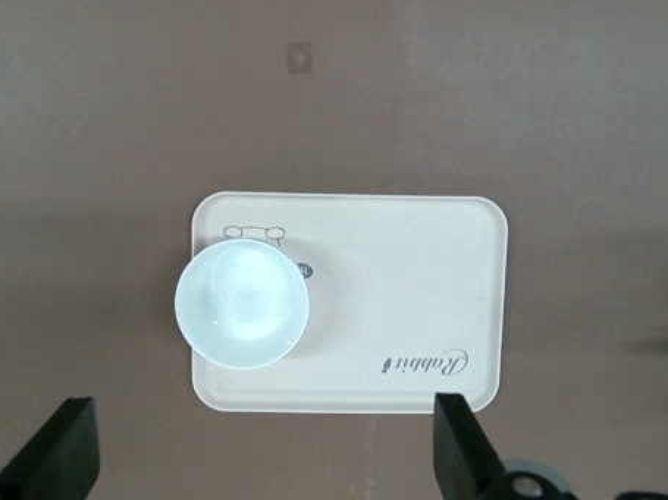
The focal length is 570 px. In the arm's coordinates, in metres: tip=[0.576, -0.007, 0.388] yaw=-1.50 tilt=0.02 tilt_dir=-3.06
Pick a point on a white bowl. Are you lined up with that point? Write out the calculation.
White bowl: pixel (241, 305)
Spot straight below the gripper: (294, 211)
Gap right in the image: about -0.052 m
Gap up in the image: about -0.089 m
Image right, in the arm's axes = (cos(yaw), sin(yaw)) = (cos(-1.50), sin(-1.50)) = (0.071, -0.997)
Image up, in the arm's axes = (-sin(yaw), cos(yaw)) = (0.997, 0.071)
Move = gap right * image right + gap up * image up = -0.052 * (0.071, -0.997) + (-0.089) * (0.997, 0.071) = (-0.092, 0.046) m
Goal = tip + move = (0.576, -0.007) + (-0.092, 0.046) = (0.484, 0.039) m
Distance to move = sqrt((-0.092)^2 + 0.046^2) = 0.103 m
Lined up (within 0.02 m)? 0.103 >= 0.02, so no
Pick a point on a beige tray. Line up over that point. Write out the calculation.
Beige tray: pixel (417, 288)
Spot straight below the gripper: (294, 211)
Gap right in the image: about 0.121 m
Gap up in the image: about -0.080 m
Image right, in the arm's axes = (cos(yaw), sin(yaw)) = (cos(-1.50), sin(-1.50)) = (0.071, -0.997)
Image up, in the arm's axes = (-sin(yaw), cos(yaw)) = (0.997, 0.071)
Move = gap right * image right + gap up * image up = 0.121 * (0.071, -0.997) + (-0.080) * (0.997, 0.071) = (-0.071, -0.126) m
Goal = tip + move = (0.576, -0.007) + (-0.071, -0.126) = (0.505, -0.133) m
Distance to move = sqrt((-0.071)^2 + (-0.126)^2) = 0.145 m
Lined up already (within 0.02 m)? 0.145 >= 0.02, so no
